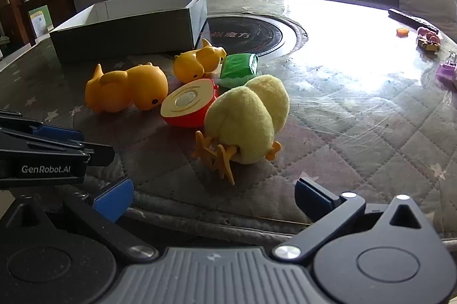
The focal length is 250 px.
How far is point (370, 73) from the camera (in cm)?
28.2
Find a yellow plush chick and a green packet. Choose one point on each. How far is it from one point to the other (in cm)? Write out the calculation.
Yellow plush chick: pixel (247, 118), depth ≈ 15.4 cm
Green packet: pixel (239, 66), depth ≈ 26.0 cm
Offset across the image ≈ 5.6 cm
Depth offset = 26.0 - 15.4 = 10.6 cm
Straight-line distance = sqrt(offset across the image^2 + depth offset^2) = sqrt(5.6^2 + 10.6^2) = 12.0 cm
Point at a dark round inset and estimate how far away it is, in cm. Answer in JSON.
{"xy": [247, 34], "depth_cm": 41.9}
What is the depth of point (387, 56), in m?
0.321
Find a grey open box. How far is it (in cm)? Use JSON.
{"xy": [133, 27], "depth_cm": 35.3}
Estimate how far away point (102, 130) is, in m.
0.242
